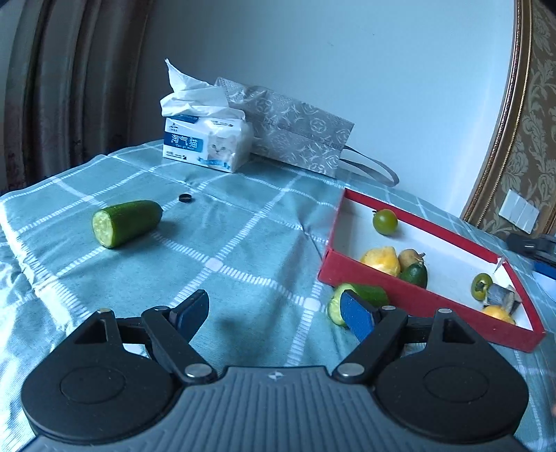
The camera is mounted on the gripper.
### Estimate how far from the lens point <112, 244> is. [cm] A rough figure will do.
19 cm

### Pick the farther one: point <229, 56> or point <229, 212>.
point <229, 56>

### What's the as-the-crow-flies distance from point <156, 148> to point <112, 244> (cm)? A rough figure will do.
30 cm

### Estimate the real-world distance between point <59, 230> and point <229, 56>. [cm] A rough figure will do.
78 cm

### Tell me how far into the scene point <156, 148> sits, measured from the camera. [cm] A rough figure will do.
43 cm

